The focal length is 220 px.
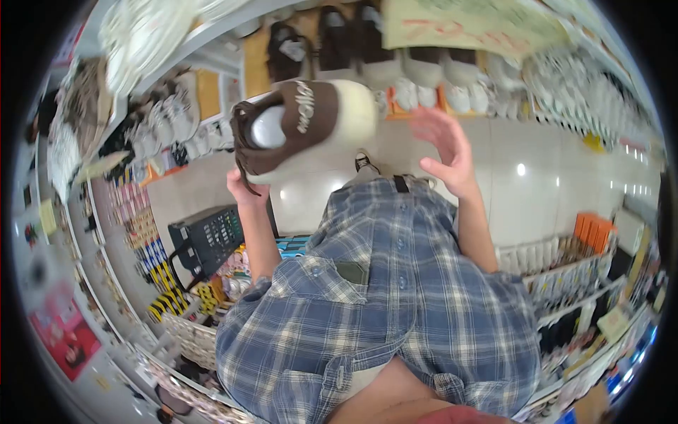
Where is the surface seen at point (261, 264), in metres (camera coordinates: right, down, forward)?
(-0.164, 0.088, 0.406)

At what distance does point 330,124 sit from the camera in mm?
186

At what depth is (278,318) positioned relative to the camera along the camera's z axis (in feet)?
0.724

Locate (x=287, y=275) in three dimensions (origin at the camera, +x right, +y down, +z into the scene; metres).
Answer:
(-0.073, 0.072, 0.268)

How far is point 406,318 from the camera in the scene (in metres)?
0.194

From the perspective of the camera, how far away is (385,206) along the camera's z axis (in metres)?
0.358

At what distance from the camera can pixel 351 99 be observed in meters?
0.184

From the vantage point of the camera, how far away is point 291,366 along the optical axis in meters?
0.174

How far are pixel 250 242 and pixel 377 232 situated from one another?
0.829ft

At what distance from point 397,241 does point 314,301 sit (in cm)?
14.6

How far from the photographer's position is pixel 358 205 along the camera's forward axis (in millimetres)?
424

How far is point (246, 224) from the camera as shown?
0.387m

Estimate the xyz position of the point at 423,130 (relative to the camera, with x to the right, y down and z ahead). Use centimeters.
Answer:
(12.7, -14.2, 31.0)

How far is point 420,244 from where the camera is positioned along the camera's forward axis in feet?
1.028
